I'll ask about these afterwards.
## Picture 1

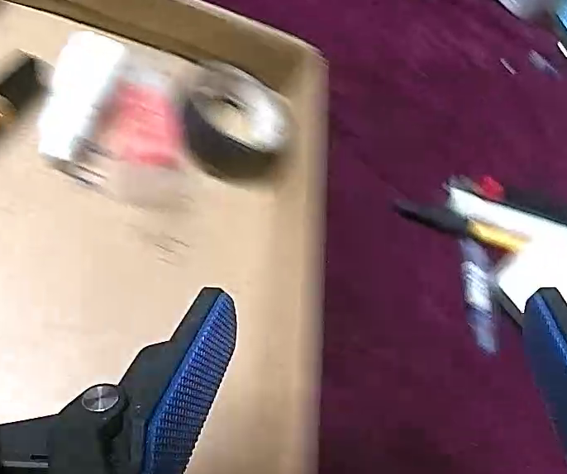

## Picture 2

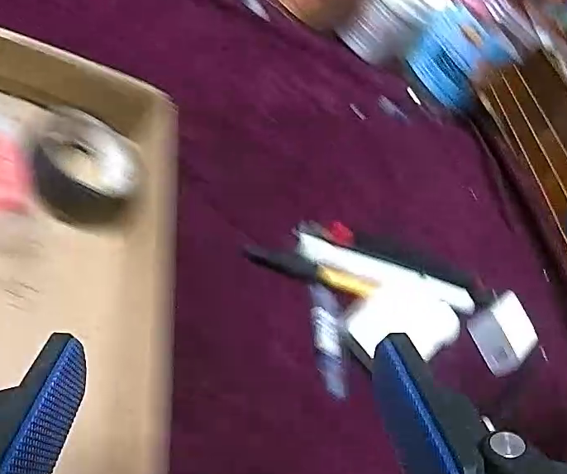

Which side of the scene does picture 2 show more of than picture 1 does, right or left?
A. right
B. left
A.
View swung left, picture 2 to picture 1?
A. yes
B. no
A.
